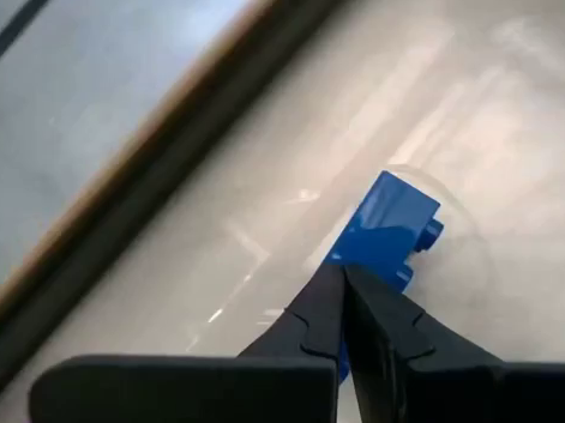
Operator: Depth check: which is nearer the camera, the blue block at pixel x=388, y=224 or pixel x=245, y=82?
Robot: blue block at pixel x=388, y=224
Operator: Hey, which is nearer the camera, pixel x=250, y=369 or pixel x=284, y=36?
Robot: pixel x=250, y=369
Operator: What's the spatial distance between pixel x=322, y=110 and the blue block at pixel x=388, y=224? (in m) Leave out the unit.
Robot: 0.061
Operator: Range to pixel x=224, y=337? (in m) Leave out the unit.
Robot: 0.144
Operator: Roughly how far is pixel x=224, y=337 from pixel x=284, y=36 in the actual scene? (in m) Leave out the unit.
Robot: 0.115
